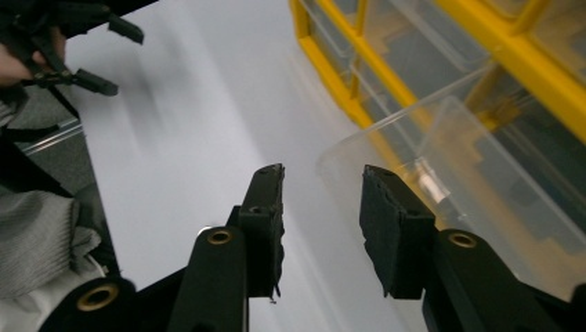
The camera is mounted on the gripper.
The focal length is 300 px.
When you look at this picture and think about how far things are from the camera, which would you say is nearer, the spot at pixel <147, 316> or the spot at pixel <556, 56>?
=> spot at pixel <147, 316>
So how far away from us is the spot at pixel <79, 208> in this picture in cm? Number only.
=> 44.7
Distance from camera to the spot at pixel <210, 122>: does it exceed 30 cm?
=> Yes
